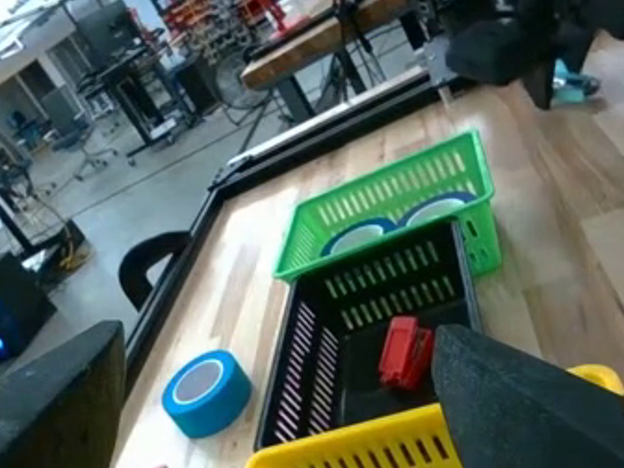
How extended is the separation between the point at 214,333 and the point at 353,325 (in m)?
0.156

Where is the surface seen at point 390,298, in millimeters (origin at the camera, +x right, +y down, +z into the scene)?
(50, 42, 401)

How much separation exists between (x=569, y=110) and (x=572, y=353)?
0.296 m

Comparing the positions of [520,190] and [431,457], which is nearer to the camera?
[431,457]

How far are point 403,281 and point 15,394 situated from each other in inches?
13.33

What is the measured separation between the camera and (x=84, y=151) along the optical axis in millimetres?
4523

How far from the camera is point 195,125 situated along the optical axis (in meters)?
4.494

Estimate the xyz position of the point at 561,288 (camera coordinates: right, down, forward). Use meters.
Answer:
(0.141, 0.032, 0.363)

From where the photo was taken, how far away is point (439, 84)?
0.730 m

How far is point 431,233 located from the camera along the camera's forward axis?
37.9cm

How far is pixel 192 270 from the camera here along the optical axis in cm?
66.7

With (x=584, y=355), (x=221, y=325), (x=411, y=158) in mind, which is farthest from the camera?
(x=221, y=325)

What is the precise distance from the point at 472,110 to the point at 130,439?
467 millimetres

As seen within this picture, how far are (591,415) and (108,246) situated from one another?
3882 mm

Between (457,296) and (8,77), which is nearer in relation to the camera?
(457,296)

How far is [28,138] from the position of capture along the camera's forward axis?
435.2 cm

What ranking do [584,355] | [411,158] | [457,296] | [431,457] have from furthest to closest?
[411,158] > [457,296] > [584,355] > [431,457]

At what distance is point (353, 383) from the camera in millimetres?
372

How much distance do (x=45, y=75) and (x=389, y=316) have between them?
15.362 ft

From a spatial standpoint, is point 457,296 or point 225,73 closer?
point 457,296

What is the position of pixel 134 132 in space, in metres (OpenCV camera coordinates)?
(-1.390, -0.791, 4.594)

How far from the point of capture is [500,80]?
1.548ft

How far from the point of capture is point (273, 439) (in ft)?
0.962
